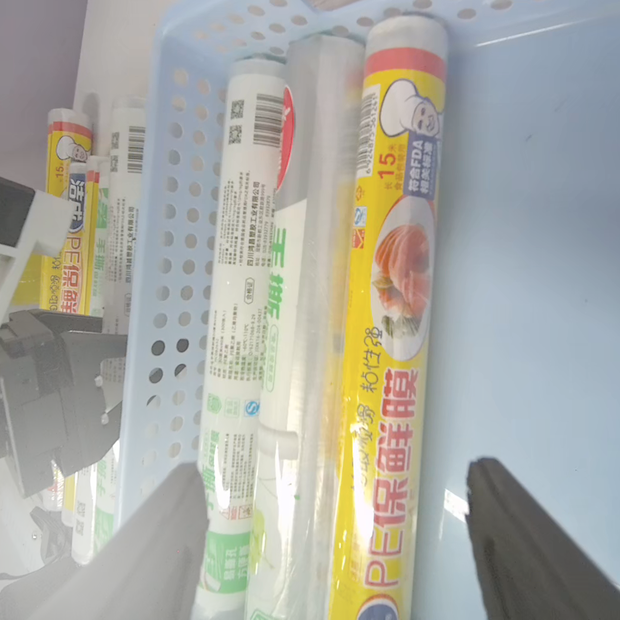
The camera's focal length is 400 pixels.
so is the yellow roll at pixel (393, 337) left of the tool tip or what No.
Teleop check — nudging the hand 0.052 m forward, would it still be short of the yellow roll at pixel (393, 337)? Yes.
